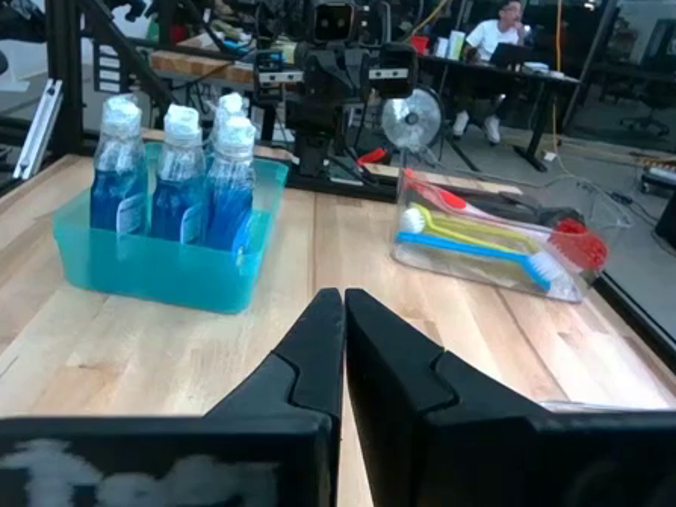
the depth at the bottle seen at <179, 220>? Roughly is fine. 414 millimeters
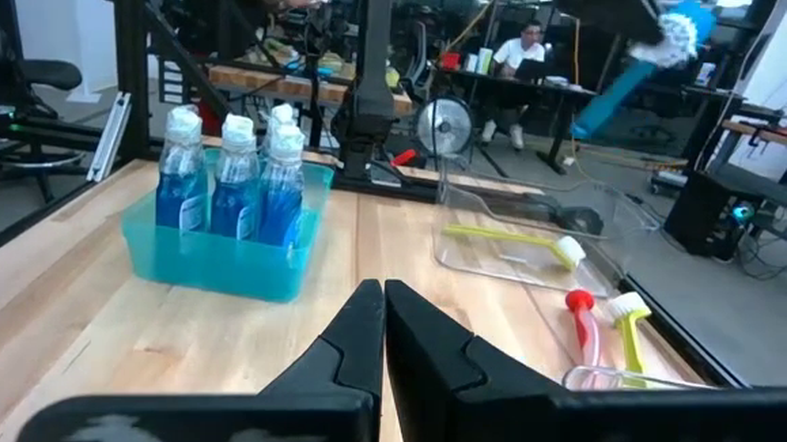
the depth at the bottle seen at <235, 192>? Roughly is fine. 405 millimeters
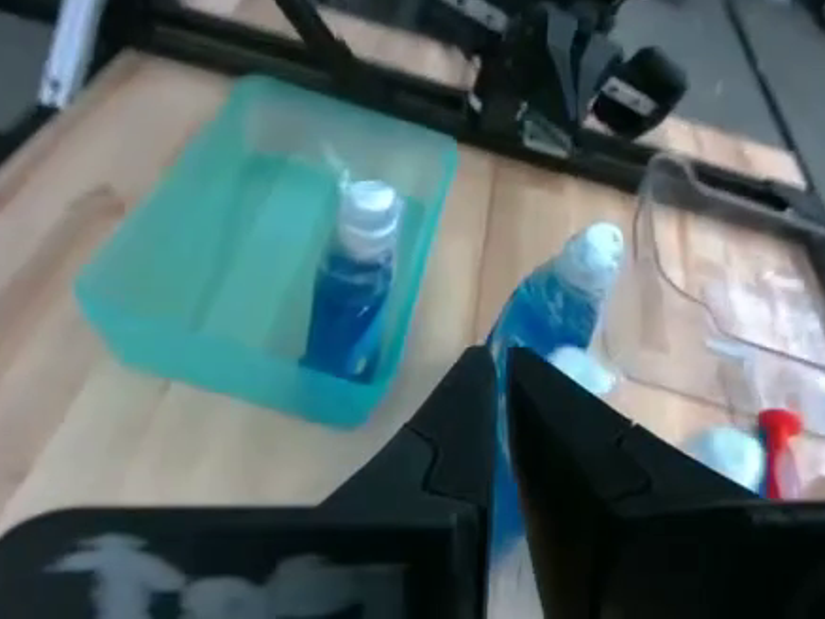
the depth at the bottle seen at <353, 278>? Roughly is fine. 313 millimeters
